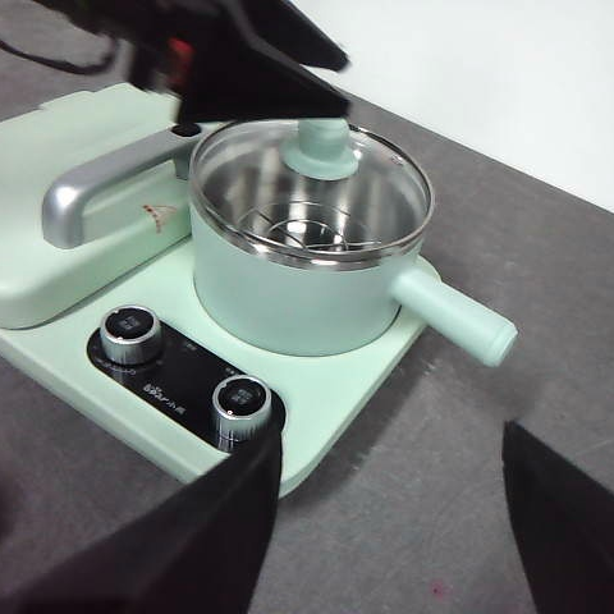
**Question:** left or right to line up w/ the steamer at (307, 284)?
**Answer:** left

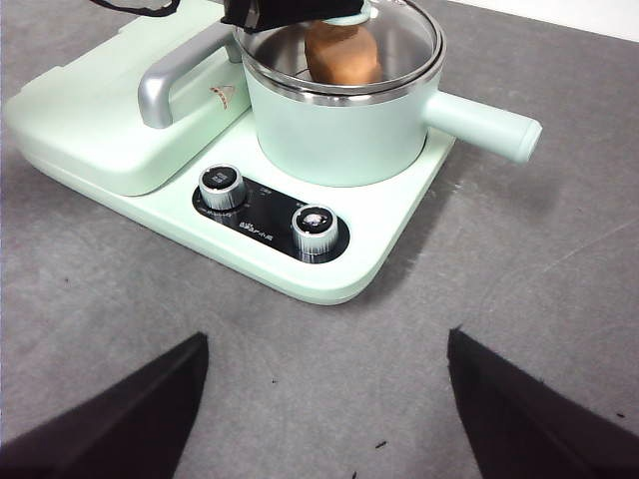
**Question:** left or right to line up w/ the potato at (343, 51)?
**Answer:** right

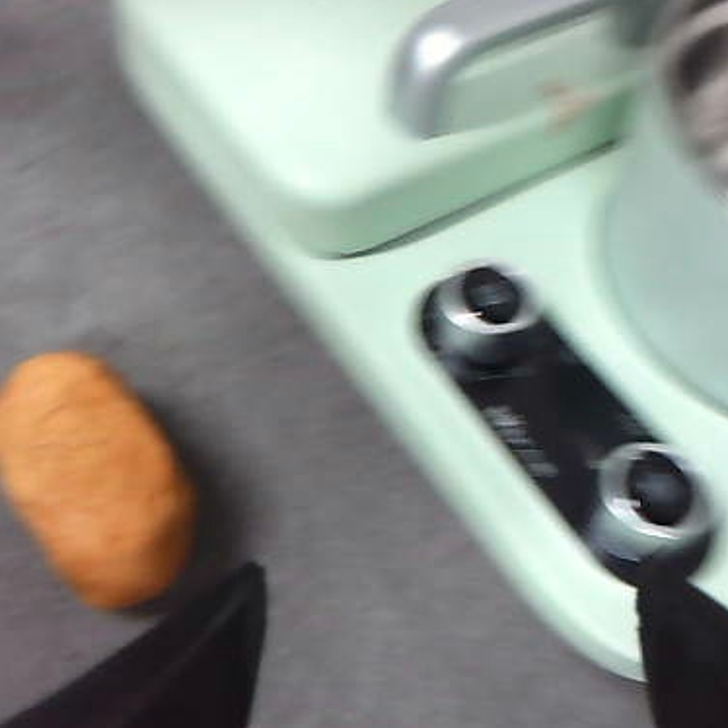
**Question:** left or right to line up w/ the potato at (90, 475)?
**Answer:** left

